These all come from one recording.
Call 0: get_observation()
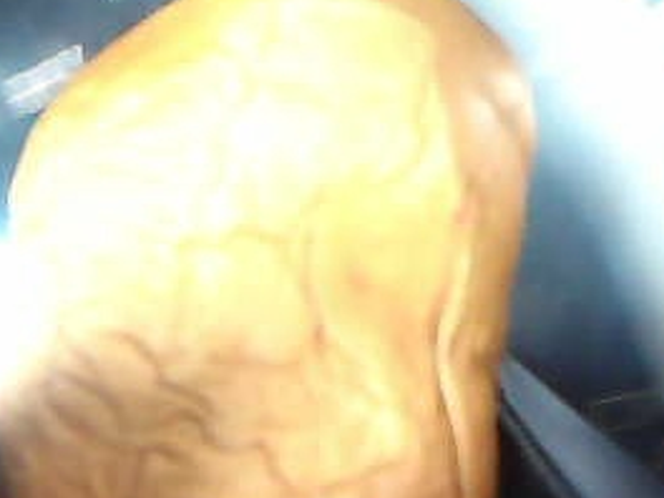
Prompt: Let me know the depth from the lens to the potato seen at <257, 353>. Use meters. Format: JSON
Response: {"value_m": 0.096}

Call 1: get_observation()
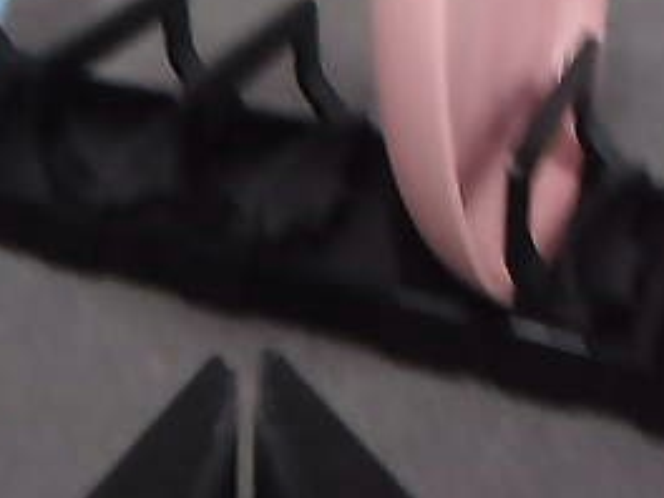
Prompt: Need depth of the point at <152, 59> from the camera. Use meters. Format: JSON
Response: {"value_m": 0.570}

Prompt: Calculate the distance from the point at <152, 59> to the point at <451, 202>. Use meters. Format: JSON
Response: {"value_m": 0.311}

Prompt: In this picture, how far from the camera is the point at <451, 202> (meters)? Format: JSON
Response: {"value_m": 0.296}

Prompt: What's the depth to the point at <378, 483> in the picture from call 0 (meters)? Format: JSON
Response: {"value_m": 0.095}

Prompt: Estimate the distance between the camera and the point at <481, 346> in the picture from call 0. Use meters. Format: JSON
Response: {"value_m": 0.103}

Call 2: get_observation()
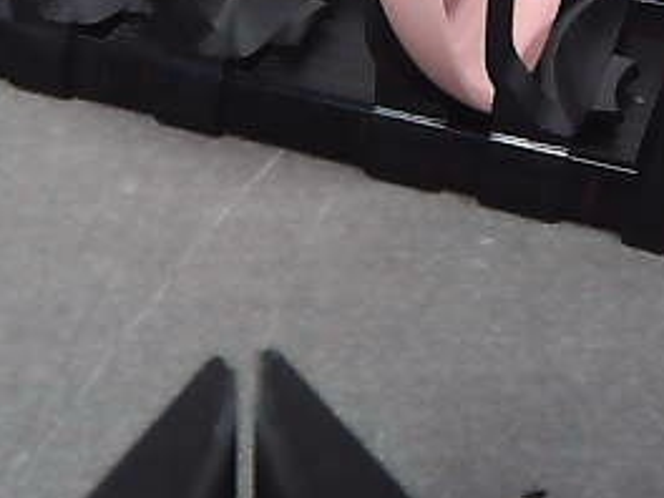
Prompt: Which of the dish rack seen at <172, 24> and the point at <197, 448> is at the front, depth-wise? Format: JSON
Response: {"value": "point at <197, 448>"}

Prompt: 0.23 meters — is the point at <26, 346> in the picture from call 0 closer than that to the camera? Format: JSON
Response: {"value": true}

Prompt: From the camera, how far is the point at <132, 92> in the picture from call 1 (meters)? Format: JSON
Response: {"value_m": 0.492}

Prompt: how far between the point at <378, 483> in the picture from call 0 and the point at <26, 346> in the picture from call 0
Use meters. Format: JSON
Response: {"value_m": 0.033}

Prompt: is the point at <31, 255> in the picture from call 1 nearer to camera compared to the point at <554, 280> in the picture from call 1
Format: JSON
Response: {"value": false}

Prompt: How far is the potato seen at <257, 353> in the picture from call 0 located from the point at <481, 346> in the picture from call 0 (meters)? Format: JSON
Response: {"value_m": 0.021}

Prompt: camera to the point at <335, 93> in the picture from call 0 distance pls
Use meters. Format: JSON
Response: {"value_m": 0.098}

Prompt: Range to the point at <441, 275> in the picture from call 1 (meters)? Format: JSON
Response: {"value_m": 0.362}

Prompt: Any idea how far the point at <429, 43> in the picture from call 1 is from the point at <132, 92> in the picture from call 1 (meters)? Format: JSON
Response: {"value_m": 0.244}

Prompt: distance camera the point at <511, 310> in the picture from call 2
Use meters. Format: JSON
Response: {"value_m": 0.309}

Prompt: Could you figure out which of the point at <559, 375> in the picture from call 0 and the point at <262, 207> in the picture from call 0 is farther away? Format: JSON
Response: {"value": "point at <559, 375> in the picture from call 0"}

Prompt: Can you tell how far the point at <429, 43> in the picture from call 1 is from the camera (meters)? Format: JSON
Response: {"value_m": 0.275}

